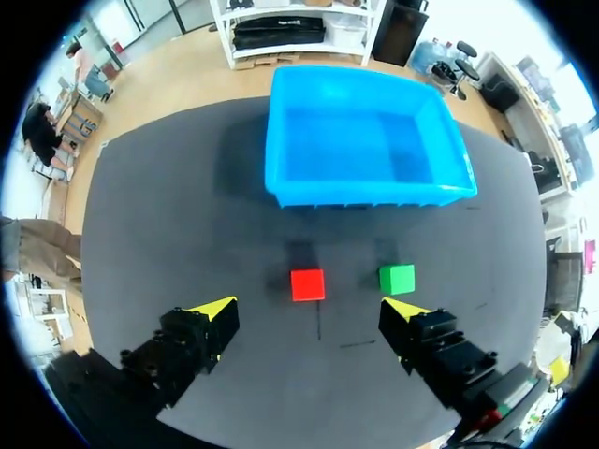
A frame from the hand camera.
proximity winner the red cube at x=308, y=283 vs the spot at x=231, y=180 ... The red cube at x=308, y=283.
the spot at x=454, y=210 depth from viewpoint ... 9 in.
the spot at x=254, y=279 range from camera ... 8 in.
the spot at x=255, y=263 depth from viewpoint ... 8 in.
the spot at x=255, y=100 or the spot at x=180, y=304 farther away ... The spot at x=255, y=100.
the red cube at x=308, y=283 to the spot at x=255, y=100 dist ... 11 in.
the spot at x=217, y=195 depth (from camera) ... 9 in.
